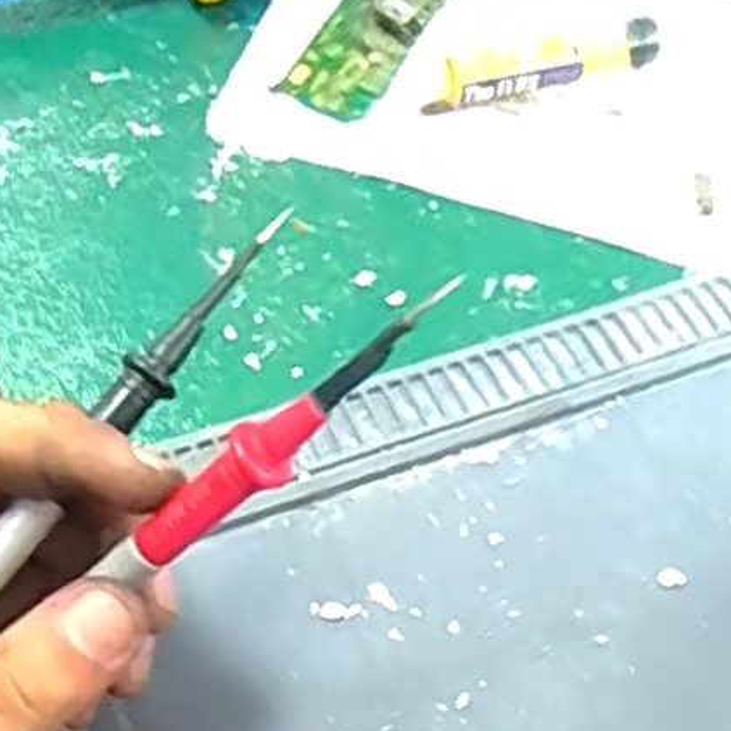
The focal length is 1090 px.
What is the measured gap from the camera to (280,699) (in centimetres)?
25.8

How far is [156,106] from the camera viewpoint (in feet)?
1.230

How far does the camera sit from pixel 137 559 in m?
0.196

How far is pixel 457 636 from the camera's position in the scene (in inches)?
10.77

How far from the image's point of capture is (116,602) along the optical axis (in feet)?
0.629

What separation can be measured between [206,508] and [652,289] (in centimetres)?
20.4

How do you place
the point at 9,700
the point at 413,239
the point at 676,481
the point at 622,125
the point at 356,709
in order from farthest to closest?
the point at 622,125 → the point at 413,239 → the point at 676,481 → the point at 356,709 → the point at 9,700

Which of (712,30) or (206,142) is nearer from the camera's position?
(206,142)

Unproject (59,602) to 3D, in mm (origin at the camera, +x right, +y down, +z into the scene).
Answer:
(-56, 44, 193)

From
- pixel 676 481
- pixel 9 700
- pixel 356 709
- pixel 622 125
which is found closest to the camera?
pixel 9 700

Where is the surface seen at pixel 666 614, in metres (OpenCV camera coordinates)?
(0.078, 0.065, 0.288)

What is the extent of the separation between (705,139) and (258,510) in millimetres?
204

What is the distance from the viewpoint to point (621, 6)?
0.409 m

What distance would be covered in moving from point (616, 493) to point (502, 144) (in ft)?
0.430

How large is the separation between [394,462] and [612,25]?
0.186 meters

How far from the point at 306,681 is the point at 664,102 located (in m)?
0.236

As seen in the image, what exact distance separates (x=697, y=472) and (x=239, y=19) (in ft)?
0.728

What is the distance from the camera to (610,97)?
391 millimetres

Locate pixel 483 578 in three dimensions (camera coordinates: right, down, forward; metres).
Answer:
(0.030, 0.056, 0.285)

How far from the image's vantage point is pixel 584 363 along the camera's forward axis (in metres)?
0.331

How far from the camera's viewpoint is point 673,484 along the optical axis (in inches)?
12.23

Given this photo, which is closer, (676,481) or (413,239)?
(676,481)

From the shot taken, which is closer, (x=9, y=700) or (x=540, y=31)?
(x=9, y=700)
